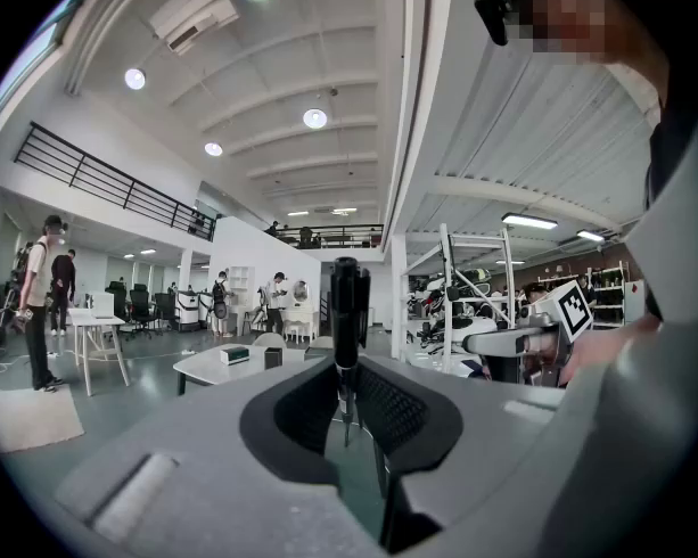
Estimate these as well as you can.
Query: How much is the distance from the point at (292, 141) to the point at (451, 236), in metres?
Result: ~6.414 m
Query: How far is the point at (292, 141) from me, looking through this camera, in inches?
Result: Around 190.7 in.
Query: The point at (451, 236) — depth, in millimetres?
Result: Approximately 1187 mm.
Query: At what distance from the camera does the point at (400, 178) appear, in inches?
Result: It's about 81.0 in away.
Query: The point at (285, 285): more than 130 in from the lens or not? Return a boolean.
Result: True
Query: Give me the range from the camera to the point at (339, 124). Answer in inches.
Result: The point at (339, 124) sits about 164.4 in away.
